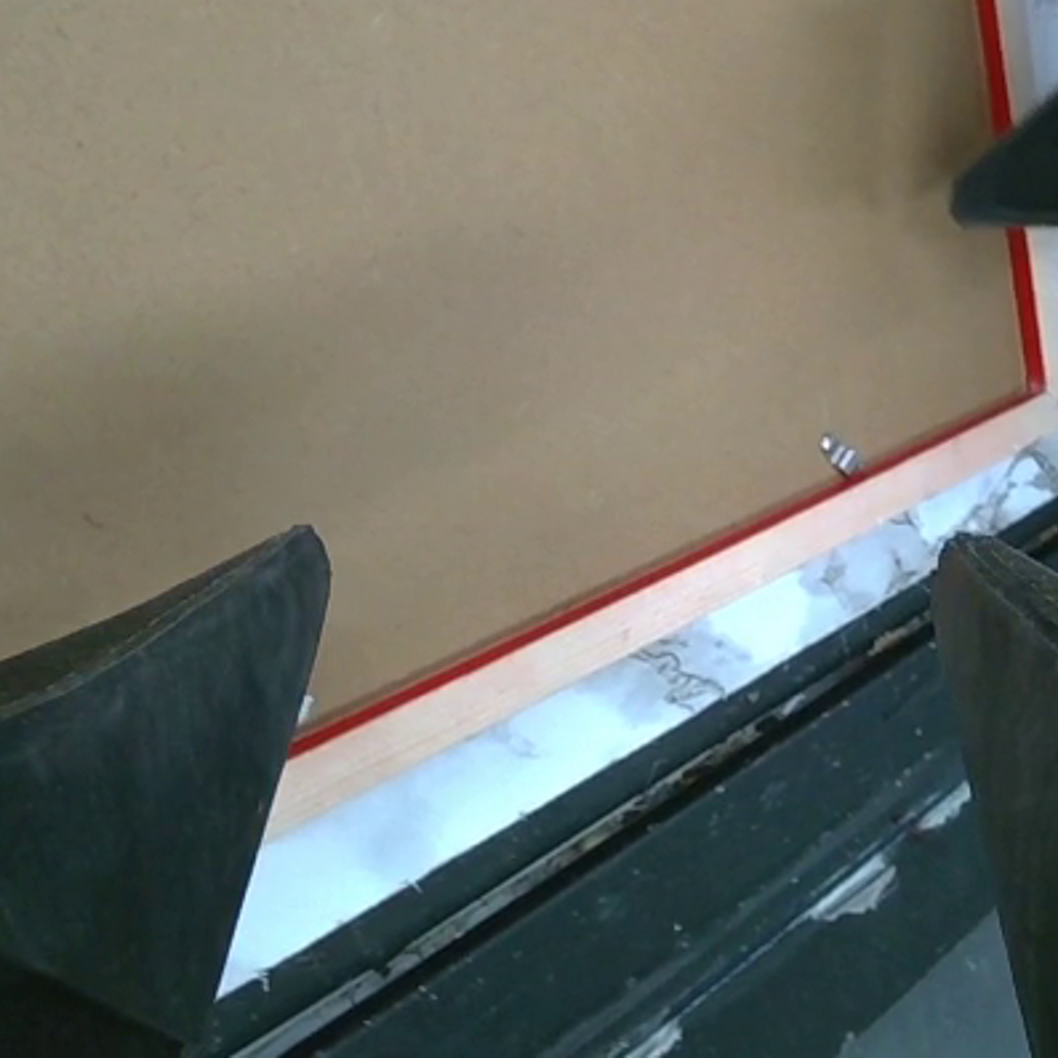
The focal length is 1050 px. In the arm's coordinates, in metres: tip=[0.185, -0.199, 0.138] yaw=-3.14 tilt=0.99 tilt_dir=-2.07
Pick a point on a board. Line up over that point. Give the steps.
Board: pixel (433, 171)
Going straight down, the gripper lands at: (347, 488)
Error right in the picture ≈ 0.021 m
Error up in the picture ≈ 0.077 m
Picture right, in the arm's axes = (cos(yaw), sin(yaw)) = (cos(-3.14), sin(-3.14)) = (-1.000, -0.002)
Picture up, in the arm's axes = (-sin(yaw), cos(yaw)) = (0.002, -1.000)
Move = error right · picture right + error up · picture up = 0.021 · (-1.000, -0.002) + 0.077 · (0.002, -1.000) = (-0.021, -0.077) m
Target = tip + move = (0.185, -0.199) + (-0.021, -0.077) = (0.164, -0.276) m
Distance to move = √((-0.021)² + (-0.077)²) = 0.080 m
Lined up before moving (within 0.02 m)? 0.080 ≥ 0.02, so no
